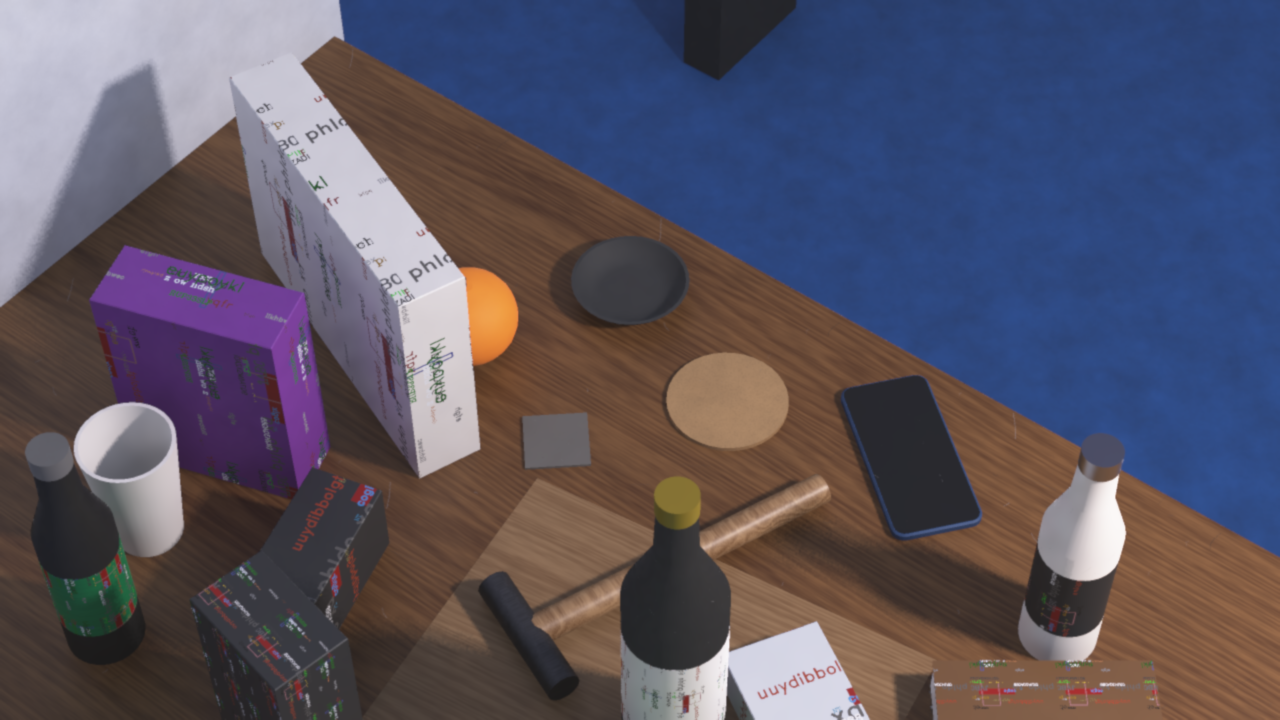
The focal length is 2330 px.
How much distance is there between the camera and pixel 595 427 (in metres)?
1.919

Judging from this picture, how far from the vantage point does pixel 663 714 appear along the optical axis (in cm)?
164.0

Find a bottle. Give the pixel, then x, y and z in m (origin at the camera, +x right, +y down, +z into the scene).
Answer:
(675, 618), at (0.024, 0.173, 1.558)

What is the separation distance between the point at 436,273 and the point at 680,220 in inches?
51.97

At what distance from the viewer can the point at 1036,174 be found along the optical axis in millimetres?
3094

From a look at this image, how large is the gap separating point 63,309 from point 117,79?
0.664ft

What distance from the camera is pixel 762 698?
1710 millimetres

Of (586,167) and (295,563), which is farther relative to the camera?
(586,167)

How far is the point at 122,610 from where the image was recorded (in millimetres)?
1739

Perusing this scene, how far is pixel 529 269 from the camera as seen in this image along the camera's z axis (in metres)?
2.030

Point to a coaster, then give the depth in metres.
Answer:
(727,401), 1.931 metres

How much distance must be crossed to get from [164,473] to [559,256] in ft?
1.436

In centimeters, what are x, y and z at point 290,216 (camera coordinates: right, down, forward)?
(-28.4, -11.7, 189.4)

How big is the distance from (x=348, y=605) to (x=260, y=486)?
0.141m

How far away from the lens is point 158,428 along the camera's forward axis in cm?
179.8

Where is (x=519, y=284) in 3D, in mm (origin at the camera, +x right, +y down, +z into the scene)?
(-104, -65, 2019)

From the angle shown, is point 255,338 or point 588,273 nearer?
point 255,338

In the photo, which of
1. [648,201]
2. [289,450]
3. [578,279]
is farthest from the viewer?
[648,201]

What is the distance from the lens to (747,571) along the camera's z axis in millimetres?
1828
